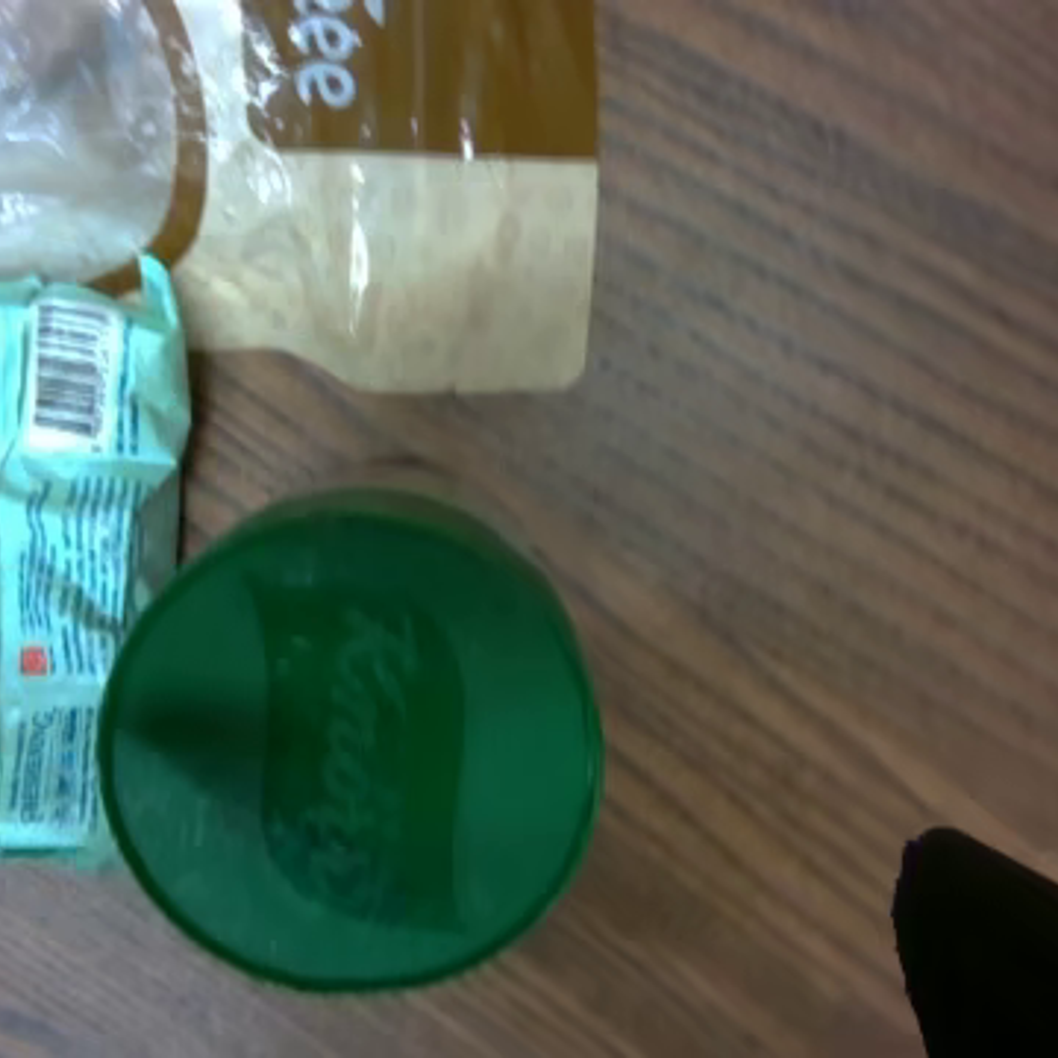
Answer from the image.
Input: Jaw opening for the green lid?
Output: 2.5 in.
